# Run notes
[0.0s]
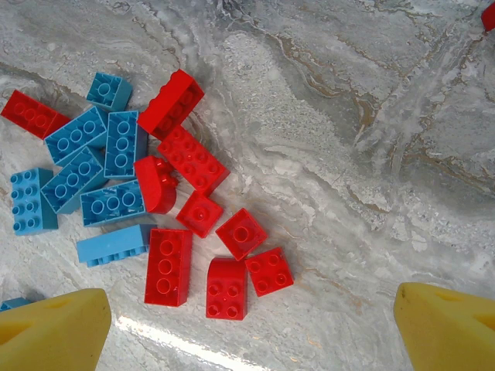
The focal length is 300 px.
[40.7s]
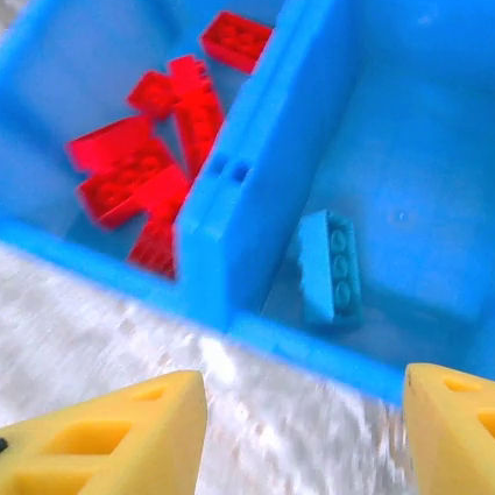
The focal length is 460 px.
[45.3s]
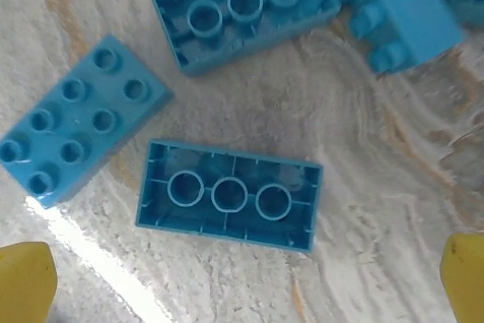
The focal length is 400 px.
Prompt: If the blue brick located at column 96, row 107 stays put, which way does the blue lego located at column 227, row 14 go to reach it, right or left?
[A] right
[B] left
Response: B

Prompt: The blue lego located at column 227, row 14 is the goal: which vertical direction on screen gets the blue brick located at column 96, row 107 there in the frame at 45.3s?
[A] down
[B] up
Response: B

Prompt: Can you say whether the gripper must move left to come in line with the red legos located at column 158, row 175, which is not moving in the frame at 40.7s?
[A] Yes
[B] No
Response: A

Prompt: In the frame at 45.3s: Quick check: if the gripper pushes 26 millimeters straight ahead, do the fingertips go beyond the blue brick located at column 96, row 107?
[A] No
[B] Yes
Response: A

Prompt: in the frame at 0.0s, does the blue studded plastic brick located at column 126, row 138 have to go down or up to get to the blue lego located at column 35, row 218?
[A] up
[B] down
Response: B

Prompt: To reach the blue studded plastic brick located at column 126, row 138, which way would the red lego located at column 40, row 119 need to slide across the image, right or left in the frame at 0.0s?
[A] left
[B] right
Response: B

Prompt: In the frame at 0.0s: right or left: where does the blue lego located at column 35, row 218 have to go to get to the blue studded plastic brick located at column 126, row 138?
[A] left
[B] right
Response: B

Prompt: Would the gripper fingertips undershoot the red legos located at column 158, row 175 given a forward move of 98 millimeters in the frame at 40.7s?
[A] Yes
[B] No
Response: A

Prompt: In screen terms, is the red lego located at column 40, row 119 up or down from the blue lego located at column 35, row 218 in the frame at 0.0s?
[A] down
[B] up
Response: B

